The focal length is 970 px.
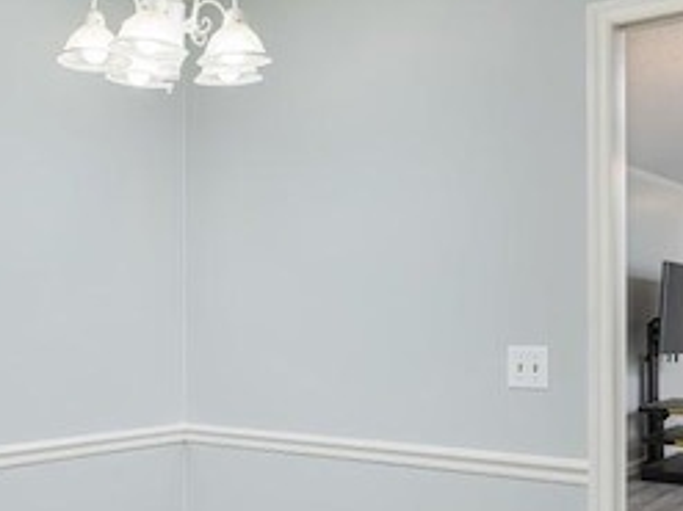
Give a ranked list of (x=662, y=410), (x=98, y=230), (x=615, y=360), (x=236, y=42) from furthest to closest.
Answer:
(x=662, y=410), (x=98, y=230), (x=615, y=360), (x=236, y=42)

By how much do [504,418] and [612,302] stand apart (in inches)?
18.6

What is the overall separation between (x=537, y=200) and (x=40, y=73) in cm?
166

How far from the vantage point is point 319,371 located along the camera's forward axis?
341 centimetres

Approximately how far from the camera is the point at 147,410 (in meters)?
3.57

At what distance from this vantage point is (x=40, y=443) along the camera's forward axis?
313 cm

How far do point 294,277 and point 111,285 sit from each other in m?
0.66

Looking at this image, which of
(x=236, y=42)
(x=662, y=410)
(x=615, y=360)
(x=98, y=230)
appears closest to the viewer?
(x=236, y=42)

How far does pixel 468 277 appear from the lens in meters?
3.11

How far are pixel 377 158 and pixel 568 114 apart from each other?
0.66 metres

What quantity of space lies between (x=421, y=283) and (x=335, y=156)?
1.82 ft

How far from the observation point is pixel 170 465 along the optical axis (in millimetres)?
3628

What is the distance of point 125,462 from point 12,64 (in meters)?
1.44

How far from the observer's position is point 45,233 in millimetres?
3215

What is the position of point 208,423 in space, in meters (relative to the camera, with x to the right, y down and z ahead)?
(-0.51, 0.65, 3.67)

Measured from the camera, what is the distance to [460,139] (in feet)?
10.3

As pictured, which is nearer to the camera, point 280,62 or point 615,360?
point 615,360

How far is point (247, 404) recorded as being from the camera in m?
3.58

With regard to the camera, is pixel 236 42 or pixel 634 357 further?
pixel 634 357

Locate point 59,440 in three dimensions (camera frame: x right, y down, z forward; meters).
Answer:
(-0.96, 0.63, 3.20)

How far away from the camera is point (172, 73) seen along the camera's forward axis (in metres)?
2.40

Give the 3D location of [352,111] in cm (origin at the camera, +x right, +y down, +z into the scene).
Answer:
(3, -49, 338)

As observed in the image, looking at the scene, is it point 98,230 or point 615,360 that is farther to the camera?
point 98,230
